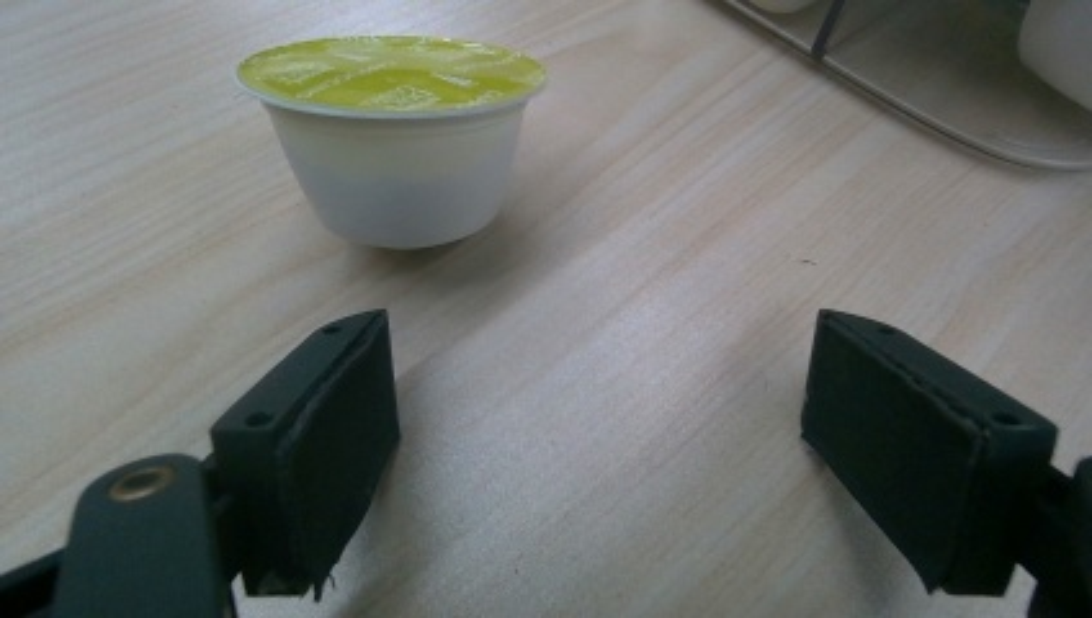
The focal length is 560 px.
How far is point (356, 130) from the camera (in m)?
0.086
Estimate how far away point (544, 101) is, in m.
0.147
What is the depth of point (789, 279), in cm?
12.1
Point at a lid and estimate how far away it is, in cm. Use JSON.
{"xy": [346, 75], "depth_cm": 9.2}
